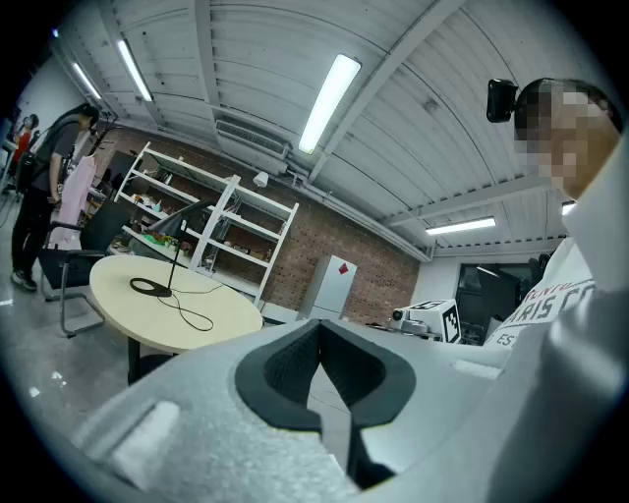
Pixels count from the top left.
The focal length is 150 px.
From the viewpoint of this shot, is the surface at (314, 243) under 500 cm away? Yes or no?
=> Yes
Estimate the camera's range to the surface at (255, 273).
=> Approx. 248.2 cm
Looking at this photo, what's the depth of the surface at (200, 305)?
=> Approx. 64.2 cm
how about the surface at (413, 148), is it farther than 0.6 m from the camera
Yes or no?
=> Yes
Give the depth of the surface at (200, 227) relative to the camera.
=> Approx. 171.9 cm
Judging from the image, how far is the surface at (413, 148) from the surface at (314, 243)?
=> Approx. 216.5 cm
